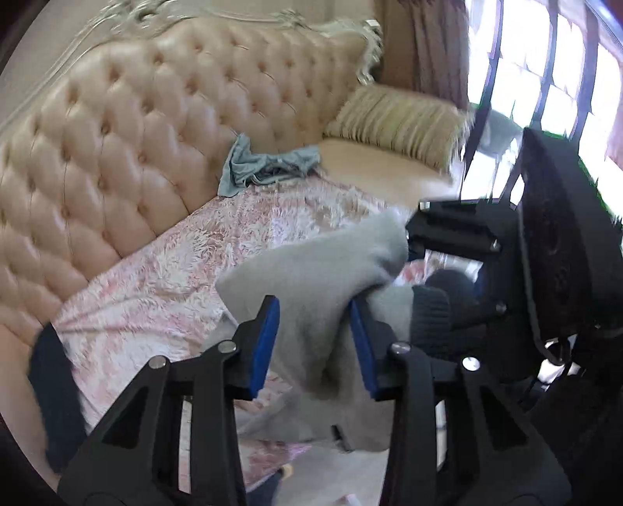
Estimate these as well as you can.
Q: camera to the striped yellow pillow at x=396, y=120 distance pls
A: 32.2 inches.
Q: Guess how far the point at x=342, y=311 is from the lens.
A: 4.9 inches.
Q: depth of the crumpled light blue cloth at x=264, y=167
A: 28.1 inches.
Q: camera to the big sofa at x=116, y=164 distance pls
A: 17.0 inches.
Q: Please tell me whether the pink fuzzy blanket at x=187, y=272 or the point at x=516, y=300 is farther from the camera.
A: The pink fuzzy blanket at x=187, y=272.
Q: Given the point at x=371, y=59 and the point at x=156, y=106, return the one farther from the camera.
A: The point at x=371, y=59.
